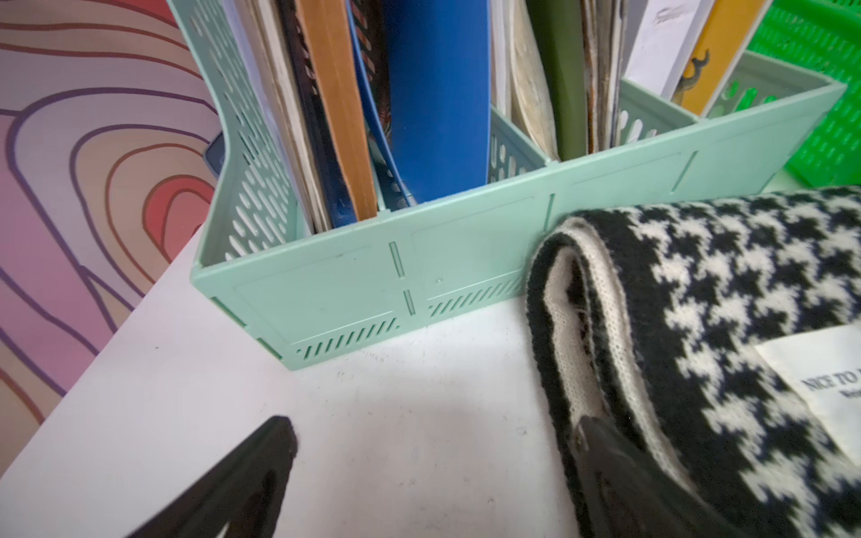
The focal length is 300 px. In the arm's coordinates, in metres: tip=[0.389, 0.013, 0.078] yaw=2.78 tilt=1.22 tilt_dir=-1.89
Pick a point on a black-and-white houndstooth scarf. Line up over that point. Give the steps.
Black-and-white houndstooth scarf: pixel (659, 288)
Going straight down, the gripper lands at: (446, 478)
Offset right in the picture ≈ 0.095 m
Offset up in the picture ≈ 0.050 m
Picture right, in the arm's axes = (cos(yaw), sin(yaw)) = (cos(2.78), sin(2.78)) = (-0.935, 0.354)
Picture up, in the arm's axes = (-sin(yaw), cos(yaw)) = (-0.354, -0.935)
Move = offset right × picture right + offset up × picture up = 0.095 × (-0.935, 0.354) + 0.050 × (-0.354, -0.935) = (-0.107, -0.013) m
New position = tip + move = (0.389, 0.013) + (-0.107, -0.013) = (0.282, 0.000) m
Distance to move = √((-0.107)² + (-0.013)²) = 0.108 m
Lined up before the move (within 0.02 m)? 0.108 ≥ 0.02, so no
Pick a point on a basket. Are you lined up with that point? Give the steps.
Basket: pixel (321, 294)
Going straight down, the gripper lands at: (446, 478)
Offset right in the picture ≈ -0.054 m
Offset up in the picture ≈ 0.062 m
Picture right, in the arm's axes = (cos(yaw), sin(yaw)) = (cos(2.78), sin(2.78)) = (-0.935, 0.354)
Picture up, in the arm's axes = (-sin(yaw), cos(yaw)) = (-0.354, -0.935)
Move = offset right × picture right + offset up × picture up = -0.054 × (-0.935, 0.354) + 0.062 × (-0.354, -0.935) = (0.029, -0.077) m
New position = tip + move = (0.389, 0.013) + (0.029, -0.077) = (0.418, -0.064) m
Distance to move = √(0.029² + (-0.077)²) = 0.082 m
Lined up (within 0.02 m)? 0.082 ≥ 0.02, so no
